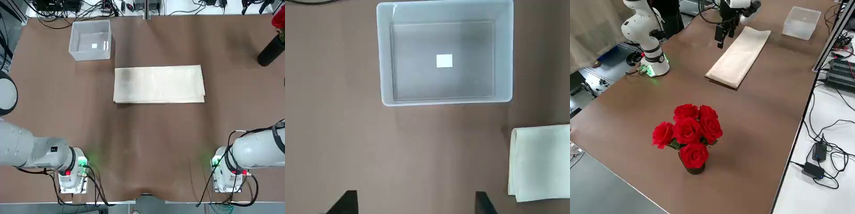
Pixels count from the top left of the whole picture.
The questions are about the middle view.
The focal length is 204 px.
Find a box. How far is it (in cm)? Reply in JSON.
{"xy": [386, 58], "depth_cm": 53.8}
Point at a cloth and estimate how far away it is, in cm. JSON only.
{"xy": [553, 160], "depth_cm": 60.5}
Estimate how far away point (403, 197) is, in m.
0.636
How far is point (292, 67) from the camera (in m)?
0.586
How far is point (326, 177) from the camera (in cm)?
62.8
